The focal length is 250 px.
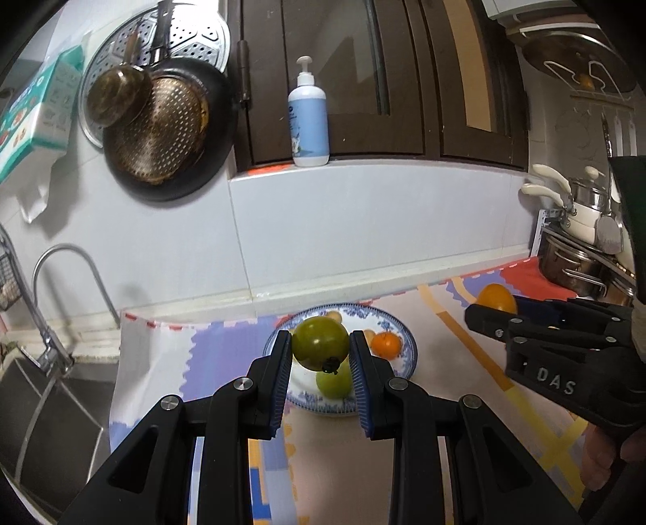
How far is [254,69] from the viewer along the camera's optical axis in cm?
30.7

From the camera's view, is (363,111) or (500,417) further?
(363,111)

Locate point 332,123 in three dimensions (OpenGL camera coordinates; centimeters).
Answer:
(2.3, 26.7, -38.2)

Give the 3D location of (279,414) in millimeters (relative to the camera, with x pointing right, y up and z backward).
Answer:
(-14, -46, -72)

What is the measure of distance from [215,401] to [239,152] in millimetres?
411

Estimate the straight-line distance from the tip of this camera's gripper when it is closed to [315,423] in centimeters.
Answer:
18.0

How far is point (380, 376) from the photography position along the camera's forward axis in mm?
80

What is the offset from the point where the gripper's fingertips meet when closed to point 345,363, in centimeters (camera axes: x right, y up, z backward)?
(3.1, -7.0, -14.8)

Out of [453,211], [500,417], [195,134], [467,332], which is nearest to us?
[500,417]

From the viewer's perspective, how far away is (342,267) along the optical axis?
0.434 metres

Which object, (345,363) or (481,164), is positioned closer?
(345,363)

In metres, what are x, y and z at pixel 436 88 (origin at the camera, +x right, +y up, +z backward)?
(0.244, 0.389, -0.368)

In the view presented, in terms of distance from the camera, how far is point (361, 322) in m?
0.400

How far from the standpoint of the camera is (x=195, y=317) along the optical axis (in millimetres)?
404

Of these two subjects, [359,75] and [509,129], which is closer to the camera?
[359,75]

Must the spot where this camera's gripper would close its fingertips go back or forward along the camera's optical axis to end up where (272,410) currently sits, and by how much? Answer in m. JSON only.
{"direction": "back", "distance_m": 0.063}

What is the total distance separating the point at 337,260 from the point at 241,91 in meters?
0.341

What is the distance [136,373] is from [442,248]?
605 millimetres

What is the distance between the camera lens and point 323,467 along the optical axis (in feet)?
0.649

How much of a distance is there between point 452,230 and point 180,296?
1.760 ft

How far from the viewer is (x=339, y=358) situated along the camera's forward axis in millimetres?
111

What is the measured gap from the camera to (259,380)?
0.079 m

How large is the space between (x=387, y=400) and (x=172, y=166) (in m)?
0.349

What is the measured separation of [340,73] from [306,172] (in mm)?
228

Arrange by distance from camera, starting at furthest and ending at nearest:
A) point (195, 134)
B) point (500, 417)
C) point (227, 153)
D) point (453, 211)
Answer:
point (453, 211), point (227, 153), point (195, 134), point (500, 417)

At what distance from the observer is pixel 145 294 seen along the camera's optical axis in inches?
14.98

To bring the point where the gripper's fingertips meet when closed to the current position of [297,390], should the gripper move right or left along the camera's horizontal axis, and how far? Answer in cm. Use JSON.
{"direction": "left", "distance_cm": 2.8}
